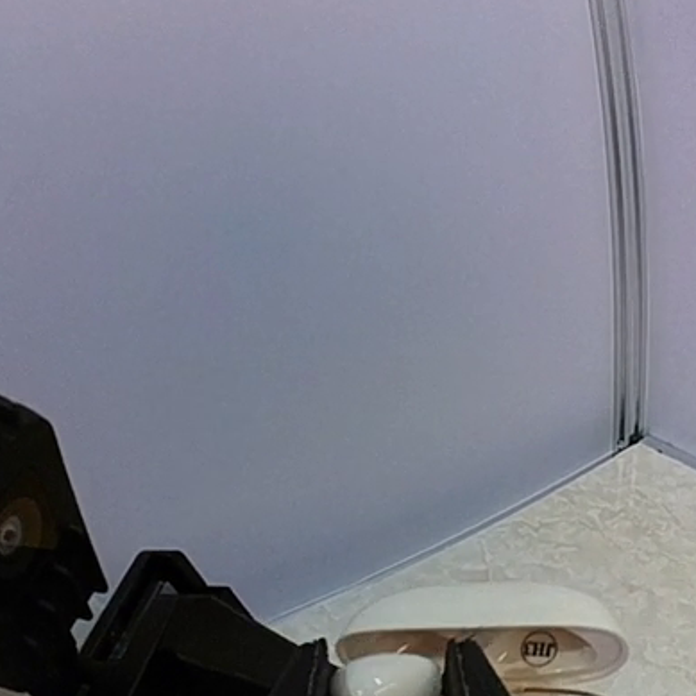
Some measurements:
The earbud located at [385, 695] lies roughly 0.2 inches from the fingertips.
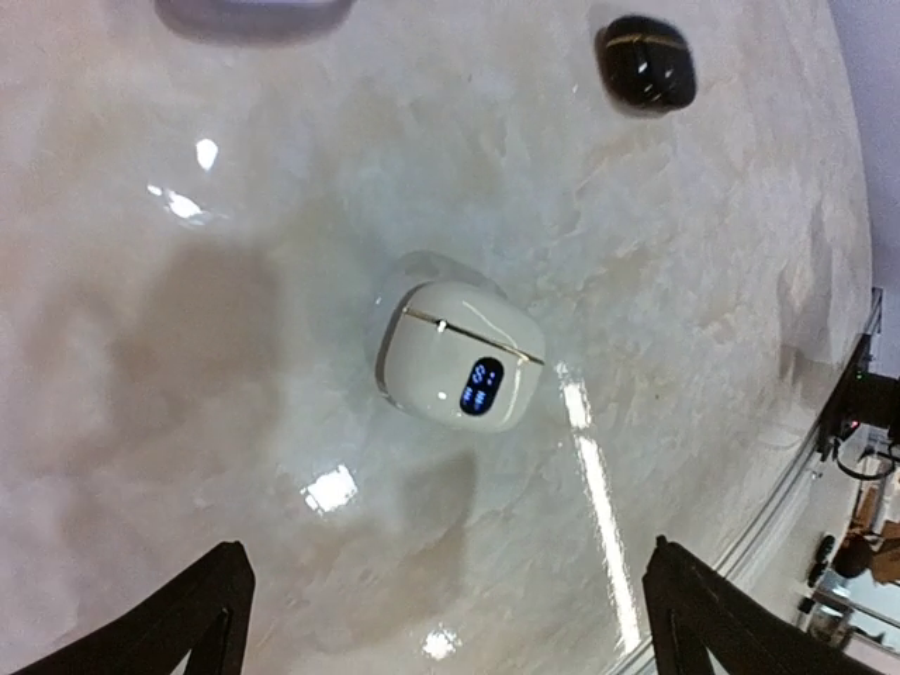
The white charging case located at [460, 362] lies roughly 2.6 inches from the fingertips.
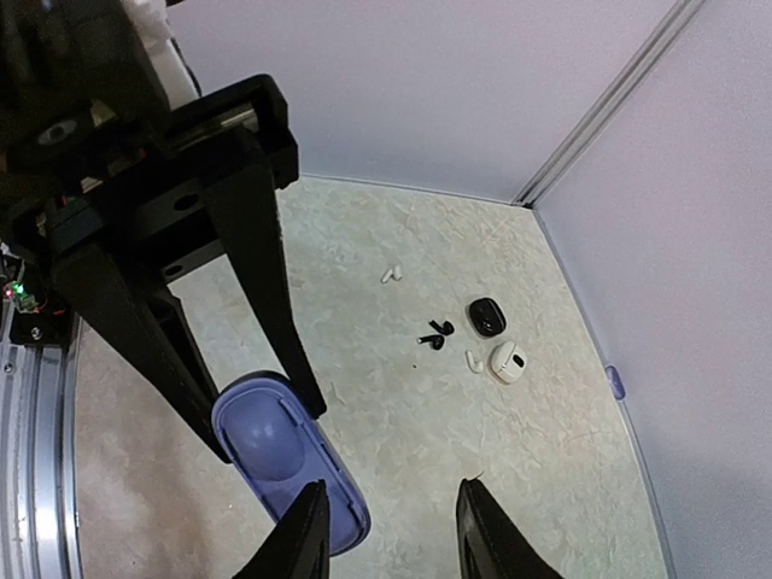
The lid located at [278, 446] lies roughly 1.3 inches from the fingertips.
